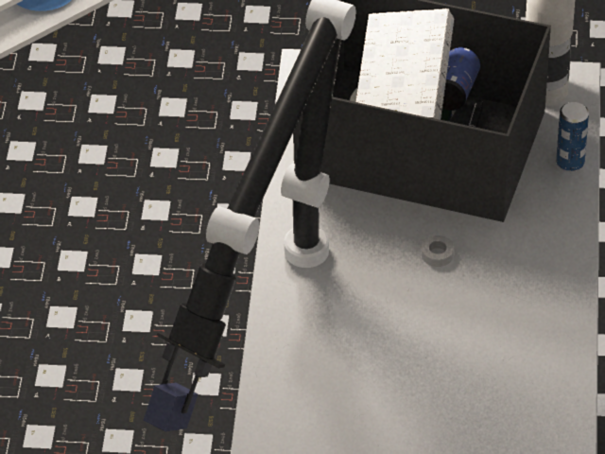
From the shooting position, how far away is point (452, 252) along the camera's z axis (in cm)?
481.8

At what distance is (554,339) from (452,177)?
1.194 feet

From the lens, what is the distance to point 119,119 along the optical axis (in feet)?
20.288

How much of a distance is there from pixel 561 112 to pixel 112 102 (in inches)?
63.44

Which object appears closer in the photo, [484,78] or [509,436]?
[509,436]

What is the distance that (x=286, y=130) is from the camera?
443.2 cm

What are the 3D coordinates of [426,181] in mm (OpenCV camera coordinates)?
(225, -83, 4878)

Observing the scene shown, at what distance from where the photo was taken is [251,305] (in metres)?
4.763

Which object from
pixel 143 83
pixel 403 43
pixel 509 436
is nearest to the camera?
pixel 509 436

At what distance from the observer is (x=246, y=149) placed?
6110 mm

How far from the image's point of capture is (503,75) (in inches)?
198.66

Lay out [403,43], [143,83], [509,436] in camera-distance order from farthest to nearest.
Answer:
[143,83] → [403,43] → [509,436]

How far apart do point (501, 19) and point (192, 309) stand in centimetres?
95.5

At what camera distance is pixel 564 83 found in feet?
16.651

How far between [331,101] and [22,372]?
1.319 m

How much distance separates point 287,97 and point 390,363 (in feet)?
1.727

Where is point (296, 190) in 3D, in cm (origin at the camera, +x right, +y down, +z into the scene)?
(-1.1, -6.3, 469.7)

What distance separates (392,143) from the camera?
4.836m

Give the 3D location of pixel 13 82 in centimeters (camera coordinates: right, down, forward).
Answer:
(-67.2, -33.5, 627.3)

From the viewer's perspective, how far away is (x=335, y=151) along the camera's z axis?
4899 millimetres

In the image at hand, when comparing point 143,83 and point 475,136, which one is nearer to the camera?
point 475,136

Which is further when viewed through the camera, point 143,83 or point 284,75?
point 143,83

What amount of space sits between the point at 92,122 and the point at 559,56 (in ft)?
4.973
